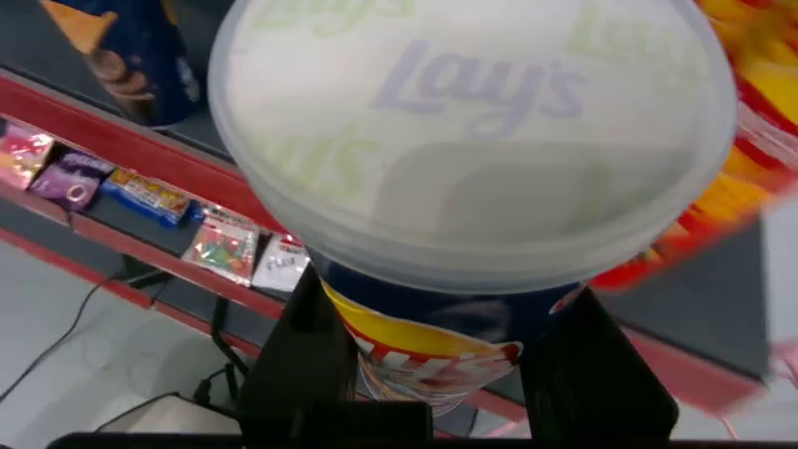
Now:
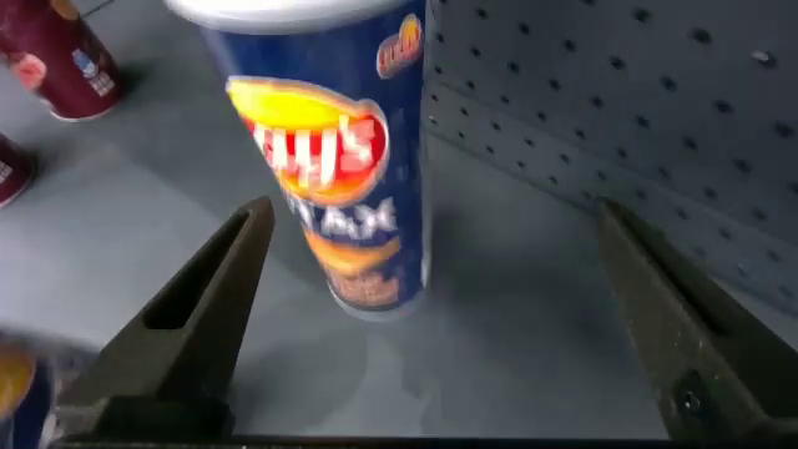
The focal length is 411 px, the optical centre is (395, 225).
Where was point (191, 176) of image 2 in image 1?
out of view
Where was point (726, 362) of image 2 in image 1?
on the gripper
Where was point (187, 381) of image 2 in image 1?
on the gripper
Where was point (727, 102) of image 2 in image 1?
out of view
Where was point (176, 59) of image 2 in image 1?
out of view
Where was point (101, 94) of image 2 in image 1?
out of view
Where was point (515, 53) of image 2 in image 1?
out of view
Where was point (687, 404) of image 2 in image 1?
on the gripper
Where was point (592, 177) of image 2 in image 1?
out of view
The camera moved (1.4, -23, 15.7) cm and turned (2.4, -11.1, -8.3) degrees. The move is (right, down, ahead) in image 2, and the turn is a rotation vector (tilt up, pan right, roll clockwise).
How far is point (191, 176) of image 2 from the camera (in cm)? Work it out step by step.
Same point in image 1: out of view, so can't triangulate
Estimated depth ≈ 31.9 cm
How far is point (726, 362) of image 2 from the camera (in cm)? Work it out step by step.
Same point in image 1: it moves with the camera, so can't triangulate
Estimated depth ≈ 6.8 cm
